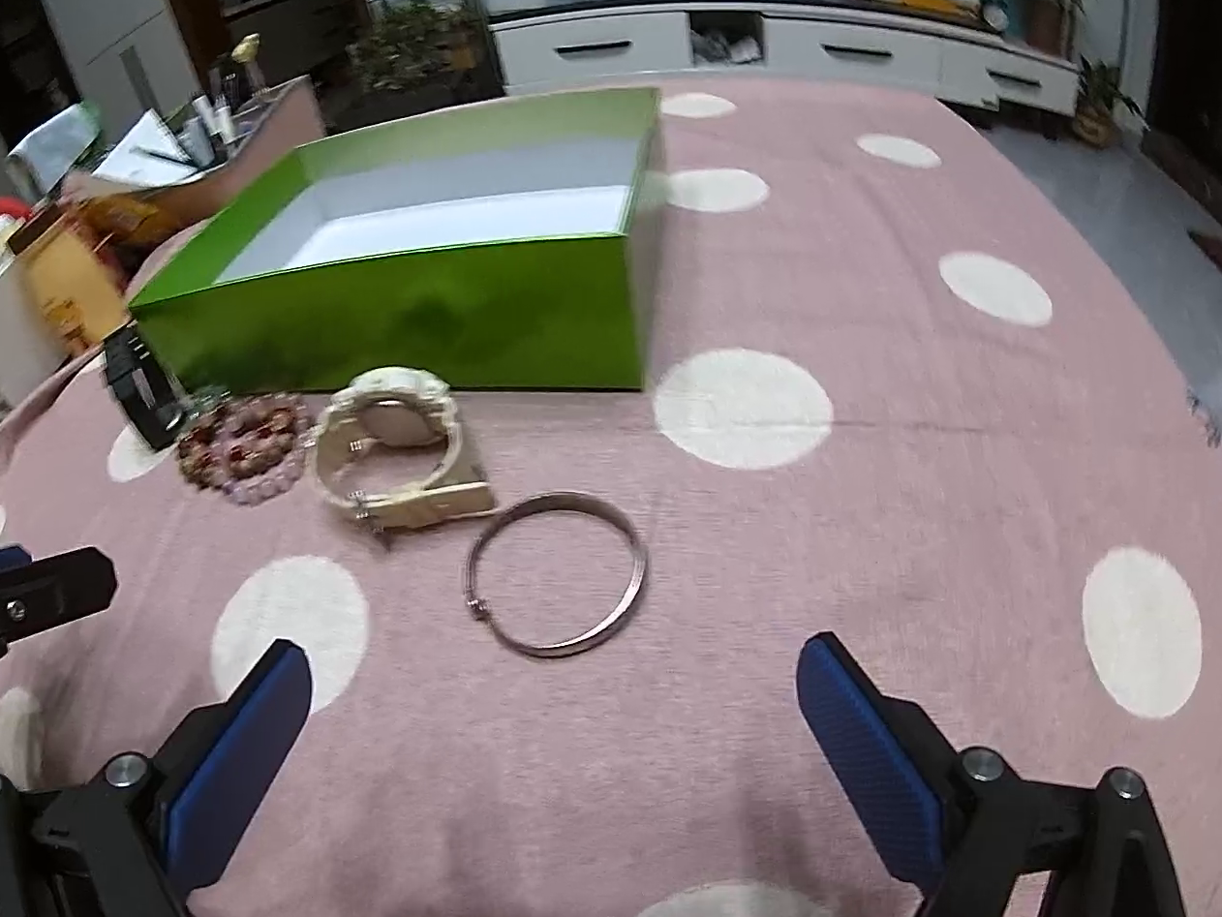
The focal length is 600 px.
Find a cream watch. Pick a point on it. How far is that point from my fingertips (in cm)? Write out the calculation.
Where the fingertips would meet: at (562, 637), depth ≈ 12.9 cm
Cream watch: at (390, 406), depth ≈ 22.3 cm
Forward = object depth - fingertip depth = 22.3 - 12.9 = 9.4 cm
Right of the fingertips ≈ -6.5 cm
Down from the fingertips ≈ -6.2 cm
Straight-line distance = √(forward² + right² + down²) = √(9.4² + (-6.5)² + (-6.2)²) = 13.0 cm
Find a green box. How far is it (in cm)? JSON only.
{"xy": [487, 244], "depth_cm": 20.0}
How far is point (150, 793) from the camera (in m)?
0.060
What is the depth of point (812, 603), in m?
0.174
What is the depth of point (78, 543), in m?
0.255
